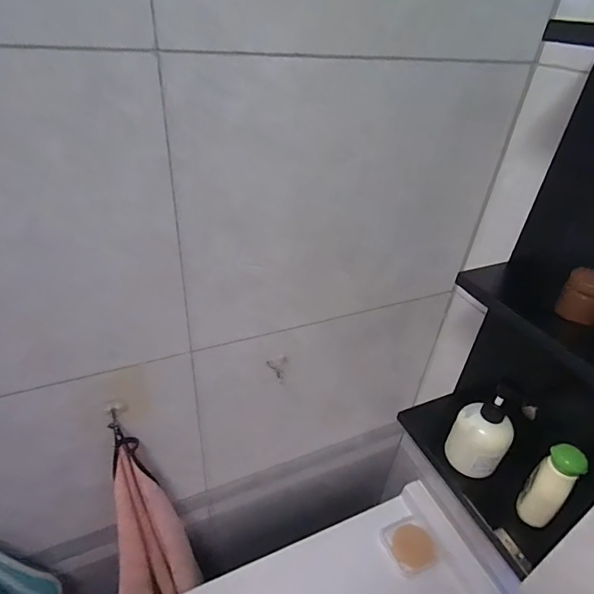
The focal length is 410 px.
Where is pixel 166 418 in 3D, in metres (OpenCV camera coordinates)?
(-0.177, 0.166, 0.555)

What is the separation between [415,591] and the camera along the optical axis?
0.668 metres

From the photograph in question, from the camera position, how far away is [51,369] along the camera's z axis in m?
0.419

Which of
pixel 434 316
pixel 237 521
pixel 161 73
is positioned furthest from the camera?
pixel 237 521

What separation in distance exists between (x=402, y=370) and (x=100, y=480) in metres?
0.479

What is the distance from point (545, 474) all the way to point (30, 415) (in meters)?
0.569

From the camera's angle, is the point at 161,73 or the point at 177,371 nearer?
the point at 161,73

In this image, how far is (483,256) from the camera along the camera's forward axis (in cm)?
56.8

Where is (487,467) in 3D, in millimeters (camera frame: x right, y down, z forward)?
(240, 216, 516)

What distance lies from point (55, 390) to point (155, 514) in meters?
0.260

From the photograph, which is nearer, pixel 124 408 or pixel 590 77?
pixel 590 77

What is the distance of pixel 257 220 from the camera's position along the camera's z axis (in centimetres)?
41.7

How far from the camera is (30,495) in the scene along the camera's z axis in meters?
0.504

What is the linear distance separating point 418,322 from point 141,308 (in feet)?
1.341

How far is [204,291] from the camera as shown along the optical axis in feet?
1.437

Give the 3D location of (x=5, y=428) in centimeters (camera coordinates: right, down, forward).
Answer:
(-31.1, 14.0, 43.5)

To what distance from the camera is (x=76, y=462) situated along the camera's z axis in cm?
50.7

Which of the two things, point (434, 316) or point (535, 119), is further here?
point (434, 316)

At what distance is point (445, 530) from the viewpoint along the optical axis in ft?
2.409

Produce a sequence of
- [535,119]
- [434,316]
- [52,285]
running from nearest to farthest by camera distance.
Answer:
[52,285]
[535,119]
[434,316]

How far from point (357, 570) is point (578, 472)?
1.427 feet

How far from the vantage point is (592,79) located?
1.286ft

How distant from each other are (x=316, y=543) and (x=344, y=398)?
275mm
